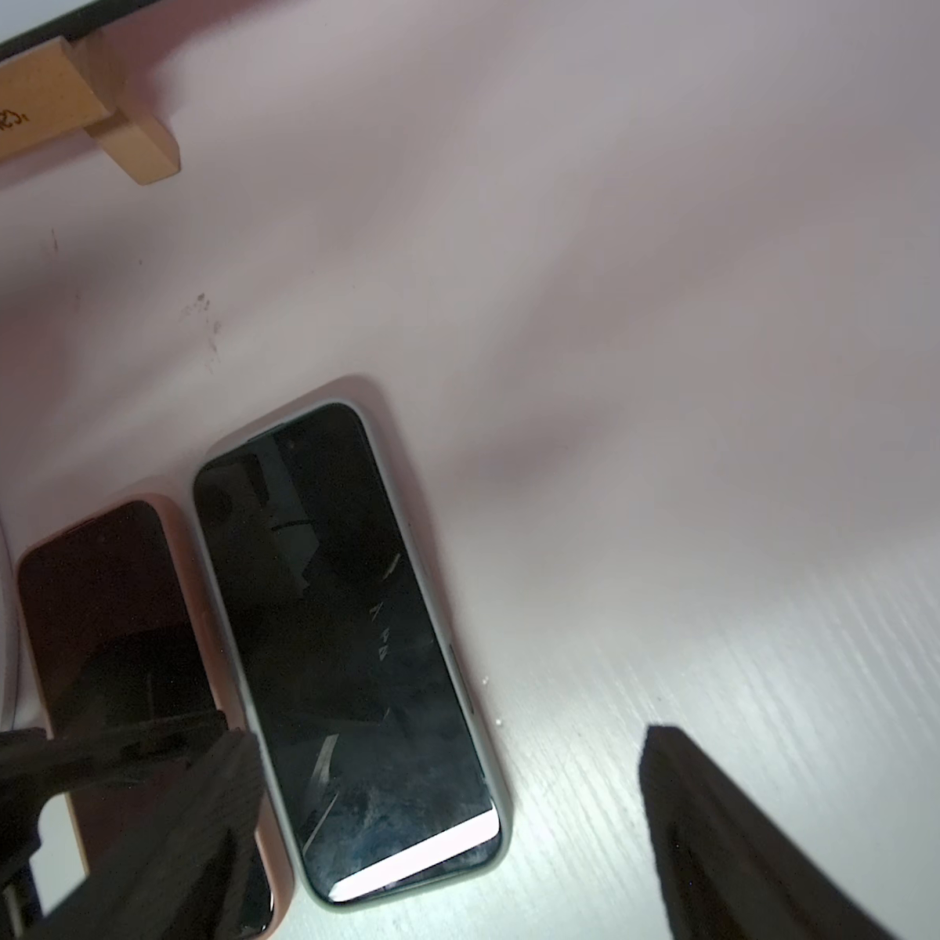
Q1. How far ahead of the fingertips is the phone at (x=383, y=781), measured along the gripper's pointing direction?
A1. 5.0cm.

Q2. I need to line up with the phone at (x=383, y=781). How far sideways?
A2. Left: 2.1cm.

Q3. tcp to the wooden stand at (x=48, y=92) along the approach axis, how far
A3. 12.5cm.

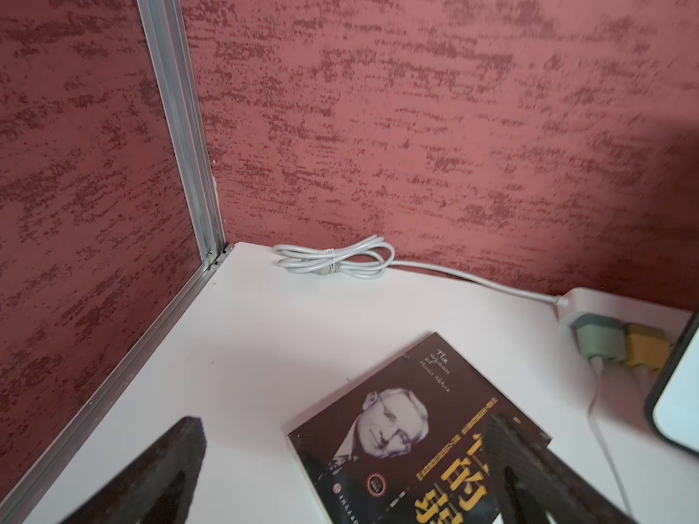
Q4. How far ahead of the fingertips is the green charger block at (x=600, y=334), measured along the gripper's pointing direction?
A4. 22.3cm.

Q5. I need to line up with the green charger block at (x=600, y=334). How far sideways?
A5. Right: 31.6cm.

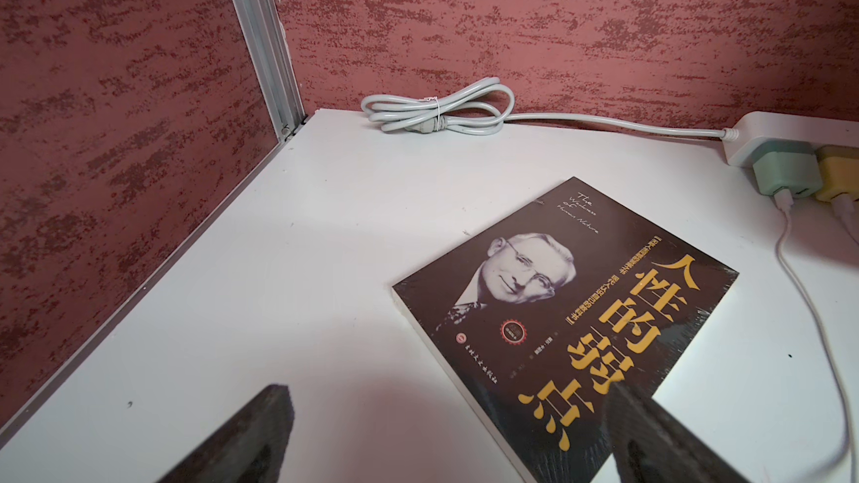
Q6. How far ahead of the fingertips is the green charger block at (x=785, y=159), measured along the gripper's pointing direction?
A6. 24.1cm.

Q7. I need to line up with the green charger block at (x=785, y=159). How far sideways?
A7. Right: 32.3cm.

